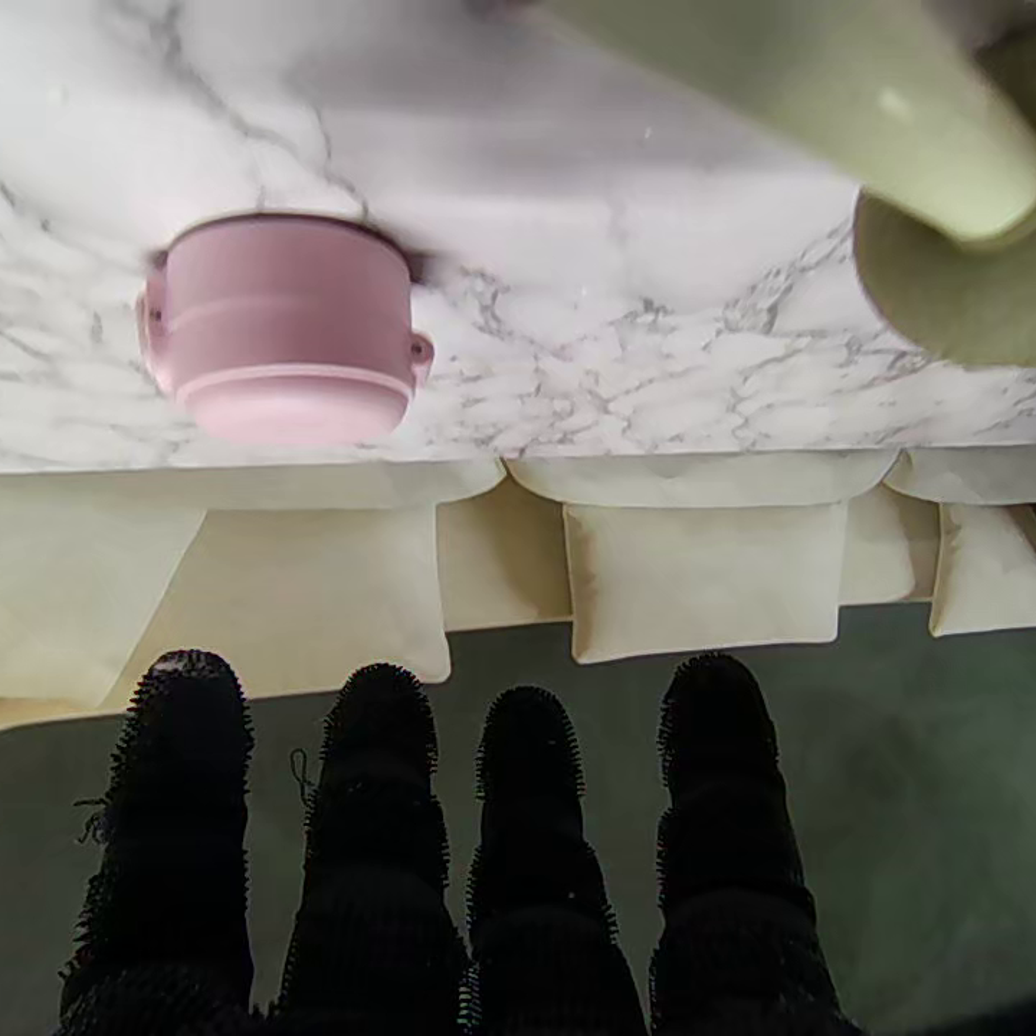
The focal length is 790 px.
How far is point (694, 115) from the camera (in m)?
0.16
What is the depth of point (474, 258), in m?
0.23
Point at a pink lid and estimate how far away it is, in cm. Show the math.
Pixel: (284, 328)
Endpoints: (140, 330), (412, 330)
Apparent size = 412 − 140 = 272 px
Physical size ≈ 7.0 cm
Distance = focal length × physical size / apparent size = 790 × 7.0 / 272 = 20.3 cm
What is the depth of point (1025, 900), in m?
0.86
